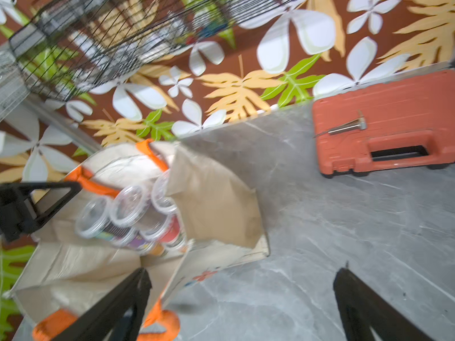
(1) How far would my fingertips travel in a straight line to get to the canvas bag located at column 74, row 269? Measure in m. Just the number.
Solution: 0.357
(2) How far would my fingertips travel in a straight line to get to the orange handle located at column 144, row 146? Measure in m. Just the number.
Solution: 0.247
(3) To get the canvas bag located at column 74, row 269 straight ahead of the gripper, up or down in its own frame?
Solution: down
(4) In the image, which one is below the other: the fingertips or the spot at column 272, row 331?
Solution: the spot at column 272, row 331
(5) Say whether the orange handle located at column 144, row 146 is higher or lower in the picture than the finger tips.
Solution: higher
